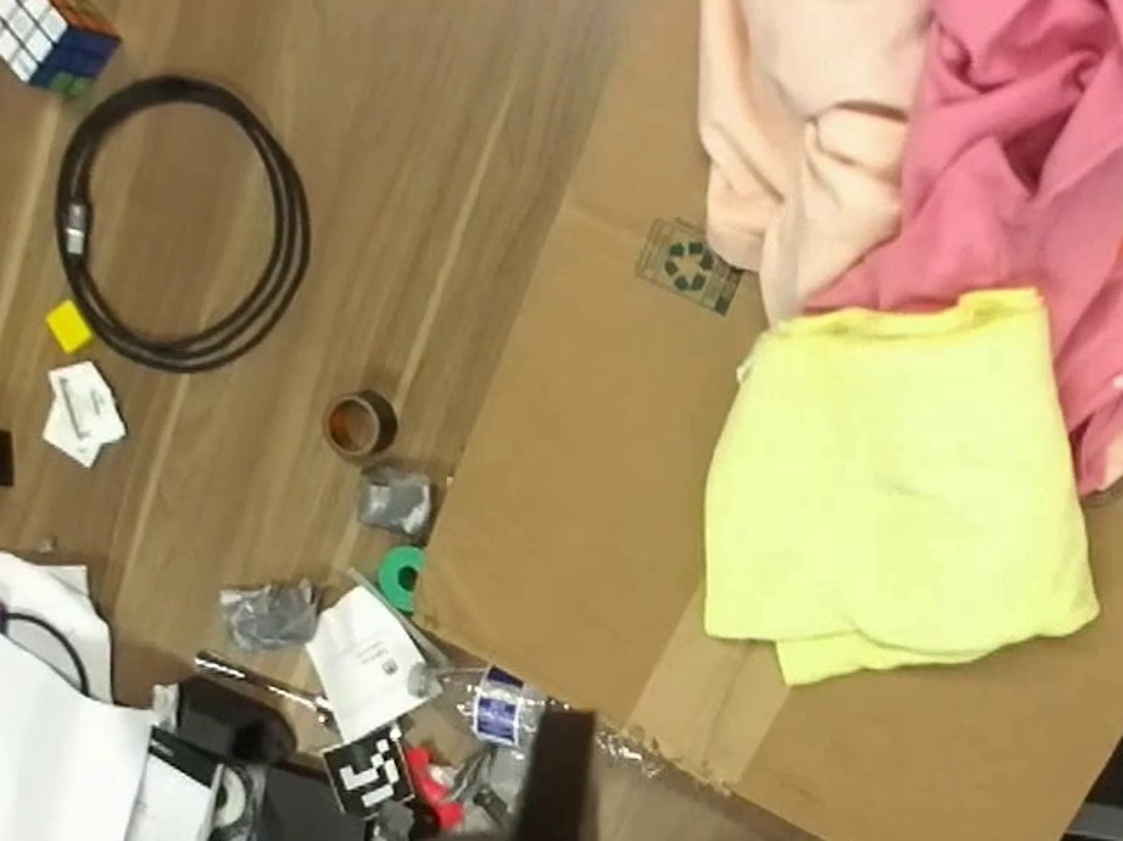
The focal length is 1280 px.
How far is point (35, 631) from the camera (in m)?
1.089
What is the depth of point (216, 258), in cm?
98.1
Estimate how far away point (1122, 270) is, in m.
0.538
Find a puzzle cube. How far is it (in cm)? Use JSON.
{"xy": [46, 30], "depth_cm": 91.8}
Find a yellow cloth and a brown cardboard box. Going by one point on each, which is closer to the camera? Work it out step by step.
Yellow cloth: pixel (896, 526), depth ~ 57.3 cm
Brown cardboard box: pixel (934, 763), depth ~ 63.6 cm
Comparison: 57.3 < 63.6
Answer: yellow cloth
